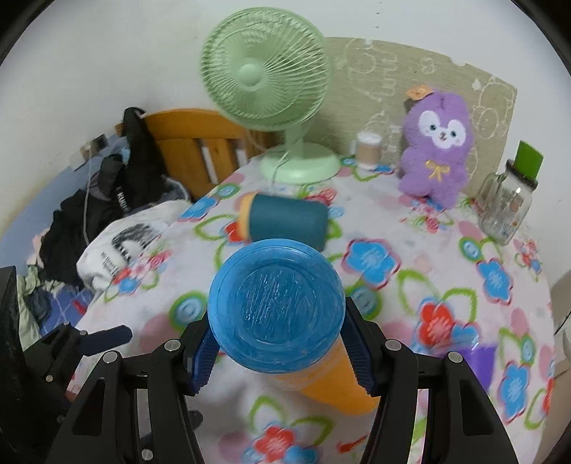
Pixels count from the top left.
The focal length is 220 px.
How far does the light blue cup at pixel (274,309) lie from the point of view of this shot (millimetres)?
78 millimetres
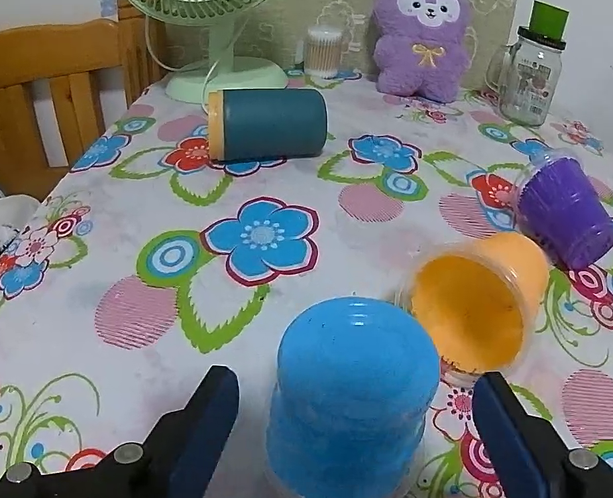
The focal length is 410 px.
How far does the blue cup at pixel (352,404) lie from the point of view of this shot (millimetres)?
113 millimetres
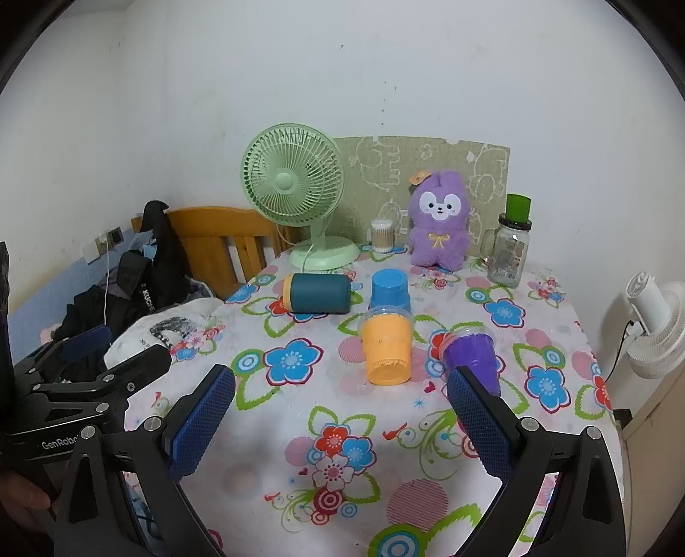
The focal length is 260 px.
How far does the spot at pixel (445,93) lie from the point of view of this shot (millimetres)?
428 millimetres
